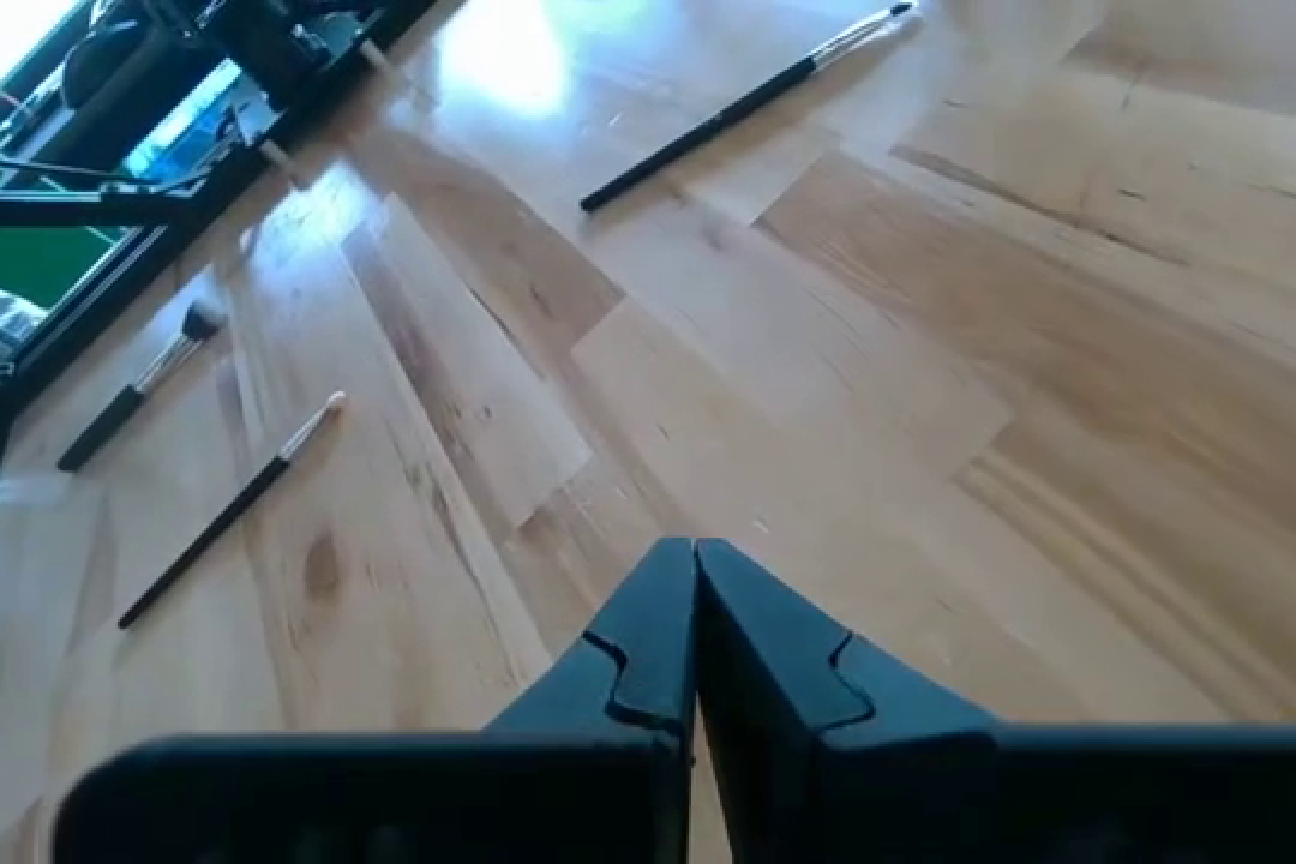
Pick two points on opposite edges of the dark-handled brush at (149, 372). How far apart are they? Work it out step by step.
Actual size ≈ 13.7 cm
Edge pixels: (57, 465), (215, 307)
Size in pixels = √((215 - 57)² + (465 - 307)²) = 223 px
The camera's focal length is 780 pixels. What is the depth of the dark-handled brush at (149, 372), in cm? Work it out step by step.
Distance from the camera = focal length · actual size / size in pixels = 780 · 13.7 / 223 = 47.9 cm
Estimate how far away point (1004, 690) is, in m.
0.148
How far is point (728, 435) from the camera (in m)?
0.218
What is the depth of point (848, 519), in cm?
18.5
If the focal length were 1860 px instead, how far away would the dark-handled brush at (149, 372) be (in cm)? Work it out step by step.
Distance from the camera = focal length · actual size / size in pixels = 1860 · 13.7 / 223 = 114.3 cm
